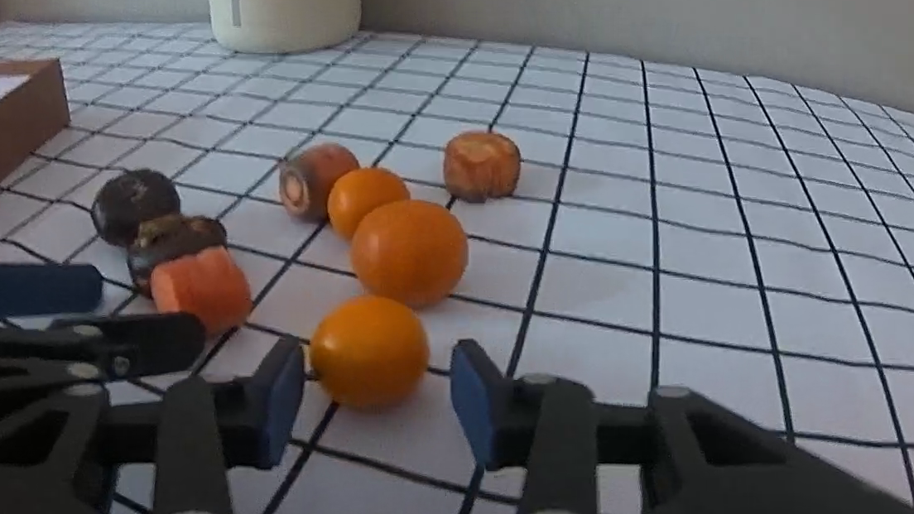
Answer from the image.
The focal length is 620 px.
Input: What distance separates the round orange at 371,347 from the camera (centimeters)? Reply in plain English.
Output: The distance from the camera to the round orange at 371,347 is 14.5 cm.
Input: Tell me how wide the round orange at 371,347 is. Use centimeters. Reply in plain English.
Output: For the round orange at 371,347, the width is 2.9 cm.
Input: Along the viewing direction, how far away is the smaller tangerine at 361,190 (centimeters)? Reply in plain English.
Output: The range from the camera to the smaller tangerine at 361,190 is 24.1 cm.
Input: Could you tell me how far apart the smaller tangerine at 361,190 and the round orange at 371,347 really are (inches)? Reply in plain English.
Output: The distance from the smaller tangerine at 361,190 to the round orange at 371,347 is 4.1 in.
